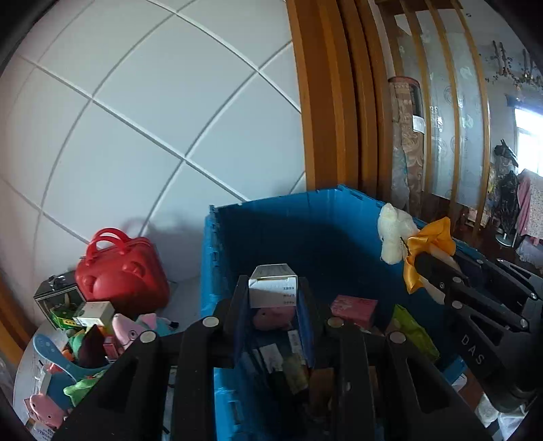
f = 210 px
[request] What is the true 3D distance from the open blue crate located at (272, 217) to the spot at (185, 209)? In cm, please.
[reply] 30.0
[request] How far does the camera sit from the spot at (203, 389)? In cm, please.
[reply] 4.4
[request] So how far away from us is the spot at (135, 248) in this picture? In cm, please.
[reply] 49.7
